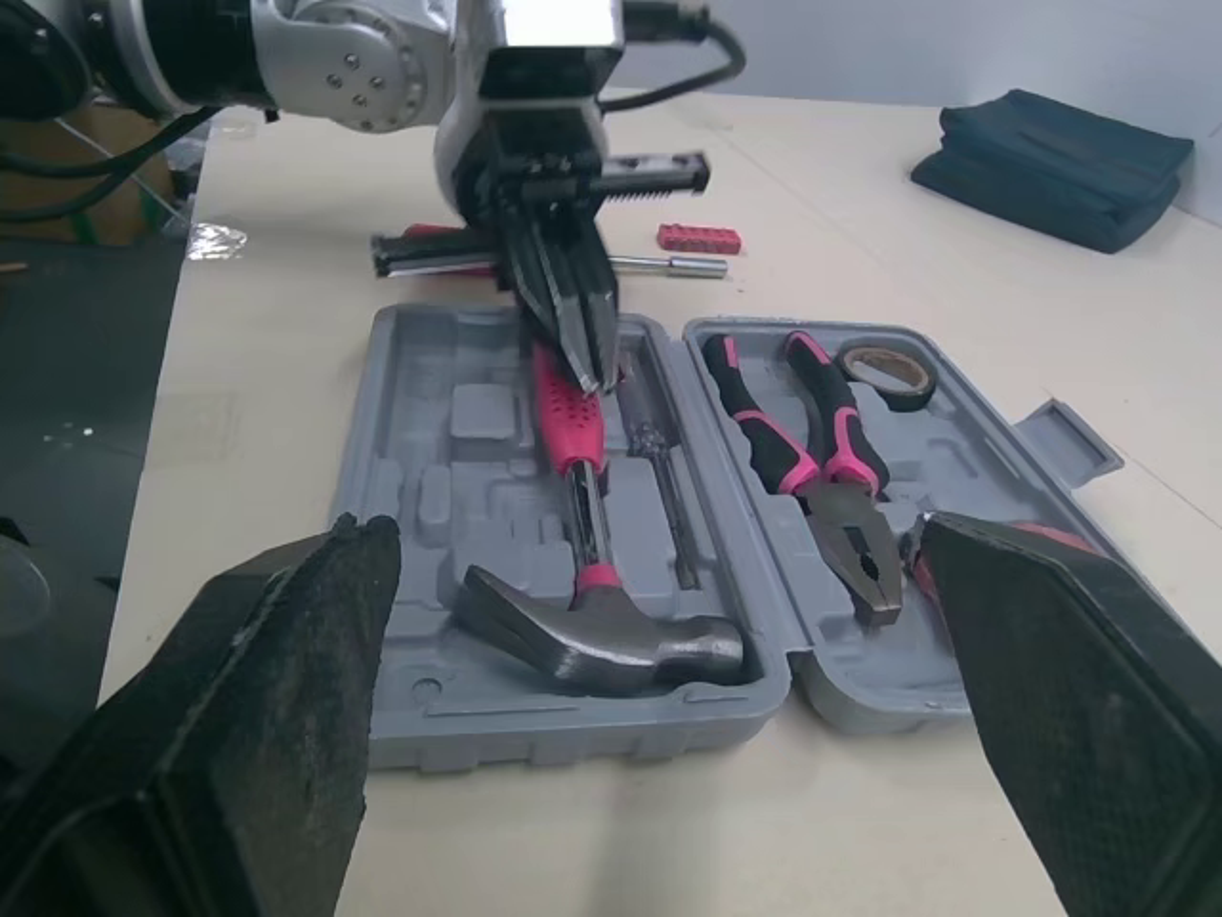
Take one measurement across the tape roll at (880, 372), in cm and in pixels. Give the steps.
True span ≈ 4.5 cm
Endpoints: (841, 352), (931, 398)
Apparent span = sqrt((931 - 841)^2 + (398 - 352)^2) = 101 px
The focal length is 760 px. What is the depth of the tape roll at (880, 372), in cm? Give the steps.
Depth = focal length * true span / apparent span = 760 * 4.5 / 101 = 33.9 cm
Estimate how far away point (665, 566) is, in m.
0.22
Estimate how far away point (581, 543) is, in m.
0.22
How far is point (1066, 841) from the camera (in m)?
0.07
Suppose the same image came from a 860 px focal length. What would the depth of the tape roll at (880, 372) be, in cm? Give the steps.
Depth = focal length * true span / apparent span = 860 * 4.5 / 101 = 38.3 cm
